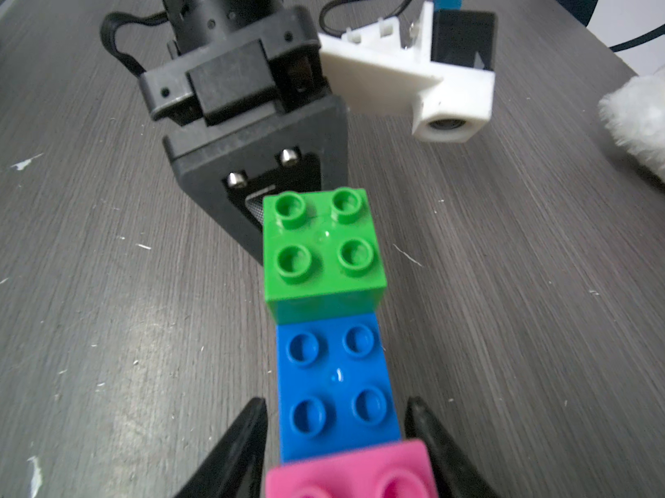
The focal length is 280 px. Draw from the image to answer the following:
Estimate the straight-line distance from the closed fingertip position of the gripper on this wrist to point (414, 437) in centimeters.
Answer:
2.3

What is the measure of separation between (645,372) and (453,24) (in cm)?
20.5

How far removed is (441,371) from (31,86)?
40.5 cm

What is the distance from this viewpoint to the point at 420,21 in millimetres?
125

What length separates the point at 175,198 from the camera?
20.8cm

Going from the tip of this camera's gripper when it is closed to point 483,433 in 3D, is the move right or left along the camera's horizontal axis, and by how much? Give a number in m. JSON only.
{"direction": "right", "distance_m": 0.071}

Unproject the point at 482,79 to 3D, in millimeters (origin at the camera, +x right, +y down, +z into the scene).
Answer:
(67, -71, 122)

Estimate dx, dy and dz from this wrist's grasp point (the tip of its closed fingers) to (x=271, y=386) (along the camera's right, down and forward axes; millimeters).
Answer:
(-37, 16, 53)

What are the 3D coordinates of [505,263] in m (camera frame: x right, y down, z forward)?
(0.118, 0.009, 0.184)

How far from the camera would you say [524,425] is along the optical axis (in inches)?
5.45

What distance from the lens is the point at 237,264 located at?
18.2 cm

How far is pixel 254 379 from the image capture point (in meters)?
0.150

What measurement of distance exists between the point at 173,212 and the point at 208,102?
0.124m

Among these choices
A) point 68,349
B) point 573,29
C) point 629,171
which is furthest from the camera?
point 573,29

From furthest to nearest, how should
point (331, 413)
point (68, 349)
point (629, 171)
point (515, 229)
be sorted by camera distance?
point (629, 171) > point (515, 229) > point (68, 349) > point (331, 413)

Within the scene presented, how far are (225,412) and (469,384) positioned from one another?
0.128 meters

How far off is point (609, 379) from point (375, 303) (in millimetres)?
169

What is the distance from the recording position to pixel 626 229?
0.655ft

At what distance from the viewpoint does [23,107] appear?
0.253 m

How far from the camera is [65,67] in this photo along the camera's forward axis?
284mm

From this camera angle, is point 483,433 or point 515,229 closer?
point 483,433

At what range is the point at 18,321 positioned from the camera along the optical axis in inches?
6.49

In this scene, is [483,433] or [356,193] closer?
[356,193]

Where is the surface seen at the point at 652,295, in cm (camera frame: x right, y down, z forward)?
(21.2, 2.9, 17.4)

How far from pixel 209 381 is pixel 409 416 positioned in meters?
0.109

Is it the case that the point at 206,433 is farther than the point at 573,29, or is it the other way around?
the point at 573,29

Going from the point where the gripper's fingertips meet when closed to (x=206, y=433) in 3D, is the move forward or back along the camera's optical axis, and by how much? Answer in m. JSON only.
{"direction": "forward", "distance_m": 0.043}
